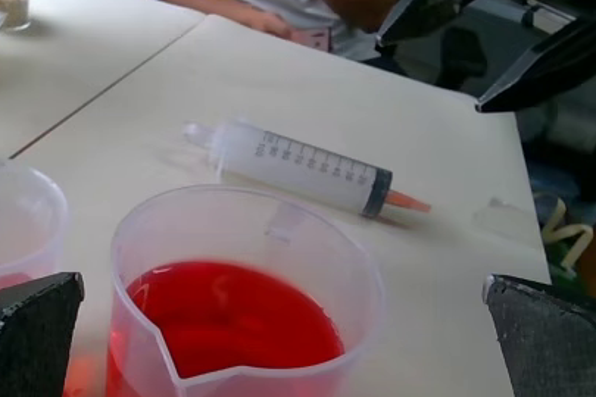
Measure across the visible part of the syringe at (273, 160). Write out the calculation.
Actual size ~ 18.5 cm
Edge pixels: (186, 137), (421, 201)
Size in the image = sqrt((421 - 186)**2 + (201 - 137)**2) = 244 px
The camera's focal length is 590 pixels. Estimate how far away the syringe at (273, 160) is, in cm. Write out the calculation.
Depth = focal length * actual size / size in the image = 590 * 18.5 / 244 = 44.7 cm
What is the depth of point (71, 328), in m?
0.100
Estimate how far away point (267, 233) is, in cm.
23.3
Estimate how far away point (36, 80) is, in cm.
48.6
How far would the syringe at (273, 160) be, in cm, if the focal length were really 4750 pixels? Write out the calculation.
Depth = focal length * actual size / size in the image = 4750 * 18.5 / 244 = 360.1 cm
